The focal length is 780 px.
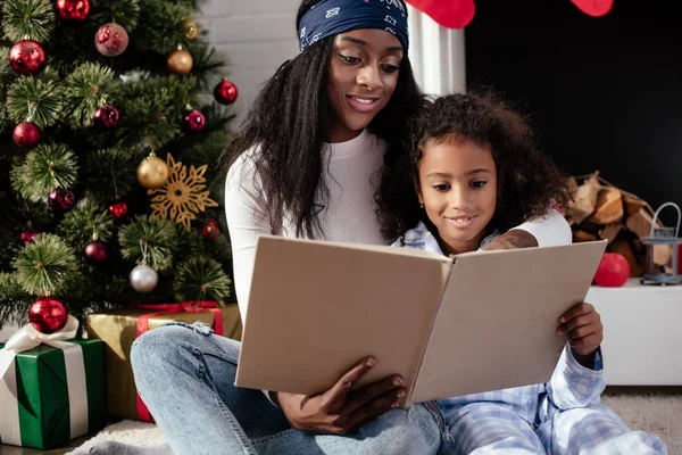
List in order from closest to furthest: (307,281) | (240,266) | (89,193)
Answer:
(307,281) < (240,266) < (89,193)

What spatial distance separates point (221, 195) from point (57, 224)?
0.43 metres

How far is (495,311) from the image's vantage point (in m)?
1.06

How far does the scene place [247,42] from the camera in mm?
2512

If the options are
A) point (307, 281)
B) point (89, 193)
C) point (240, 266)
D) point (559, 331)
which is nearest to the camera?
point (307, 281)

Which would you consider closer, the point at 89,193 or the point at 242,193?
the point at 242,193

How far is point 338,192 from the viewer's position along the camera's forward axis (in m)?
1.53

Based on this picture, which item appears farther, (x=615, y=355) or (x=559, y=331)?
(x=615, y=355)

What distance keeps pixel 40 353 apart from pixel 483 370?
1.06 metres

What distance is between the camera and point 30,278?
5.89ft

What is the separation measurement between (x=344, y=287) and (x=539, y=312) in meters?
0.32

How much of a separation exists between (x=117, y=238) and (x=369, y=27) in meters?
0.96

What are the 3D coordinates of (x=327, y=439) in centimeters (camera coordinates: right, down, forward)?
(-2, 31, 114)

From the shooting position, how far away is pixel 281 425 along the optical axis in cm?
126

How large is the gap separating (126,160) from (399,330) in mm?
1197

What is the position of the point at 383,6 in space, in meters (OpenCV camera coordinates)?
(0.08, -0.41, 1.44)

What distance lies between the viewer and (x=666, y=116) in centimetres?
237

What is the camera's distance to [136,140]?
78.0 inches

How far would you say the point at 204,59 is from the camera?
7.18ft

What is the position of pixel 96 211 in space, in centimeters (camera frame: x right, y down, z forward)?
(-62, -4, 198)

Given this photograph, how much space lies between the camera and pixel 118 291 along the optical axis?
2.03 metres

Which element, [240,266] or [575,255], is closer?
[575,255]

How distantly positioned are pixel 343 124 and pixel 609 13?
1.24 m
